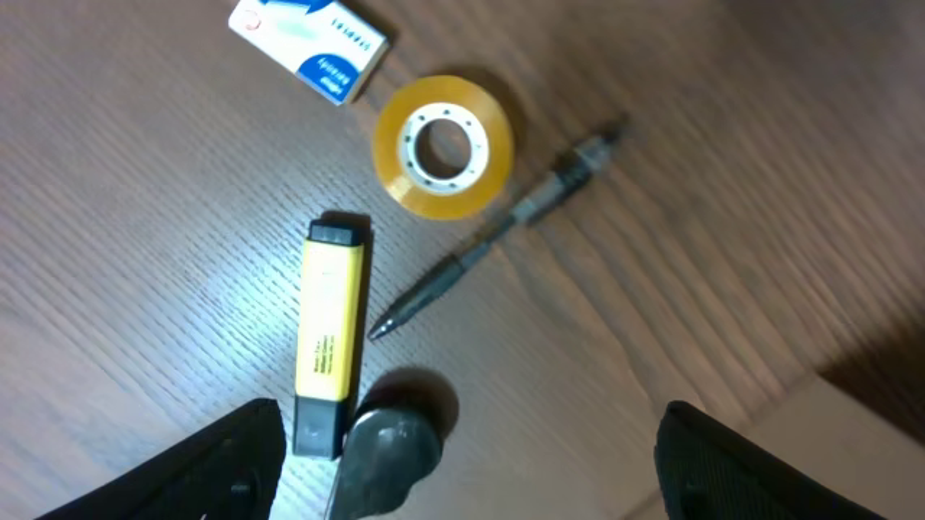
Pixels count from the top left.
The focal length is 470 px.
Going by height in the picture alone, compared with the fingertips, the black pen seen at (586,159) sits higher.
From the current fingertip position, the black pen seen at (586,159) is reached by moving 51 mm to the right, 24 mm up and 125 mm forward.
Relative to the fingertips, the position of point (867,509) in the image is lower.
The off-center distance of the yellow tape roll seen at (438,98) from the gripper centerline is 10 mm to the left.
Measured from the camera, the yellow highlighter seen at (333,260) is 203 mm away.
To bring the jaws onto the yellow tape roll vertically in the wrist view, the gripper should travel 49 mm up.
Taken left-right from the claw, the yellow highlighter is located 57 mm to the left.
